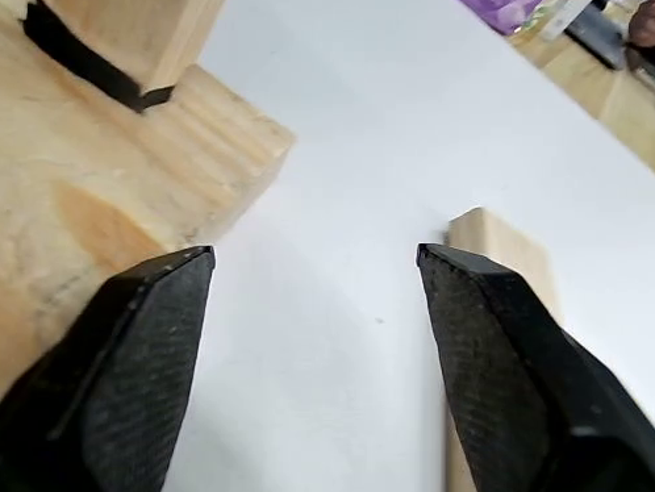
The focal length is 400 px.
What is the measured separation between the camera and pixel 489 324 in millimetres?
67

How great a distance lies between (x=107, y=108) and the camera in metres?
0.113

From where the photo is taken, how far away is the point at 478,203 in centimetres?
20.8

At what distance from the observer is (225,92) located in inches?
5.50

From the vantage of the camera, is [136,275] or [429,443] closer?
[136,275]

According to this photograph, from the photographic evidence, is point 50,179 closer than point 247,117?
Yes

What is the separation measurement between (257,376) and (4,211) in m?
0.071

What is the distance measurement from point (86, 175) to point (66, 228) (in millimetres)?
17

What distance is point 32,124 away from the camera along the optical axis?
0.326 feet

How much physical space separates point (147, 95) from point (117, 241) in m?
0.048

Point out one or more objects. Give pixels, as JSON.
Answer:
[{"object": "loose leg", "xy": [467, 474]}]

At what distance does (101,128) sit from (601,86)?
2.158 ft

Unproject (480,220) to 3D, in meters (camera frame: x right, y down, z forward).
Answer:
(0.064, -0.011, 0.171)

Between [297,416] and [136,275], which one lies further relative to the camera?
[297,416]

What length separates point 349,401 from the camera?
116 mm

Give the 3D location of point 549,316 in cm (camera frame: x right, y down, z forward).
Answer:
(3.5, 1.1, 6.6)

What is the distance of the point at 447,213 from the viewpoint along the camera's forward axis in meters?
0.193

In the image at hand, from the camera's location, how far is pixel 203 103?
13.3cm
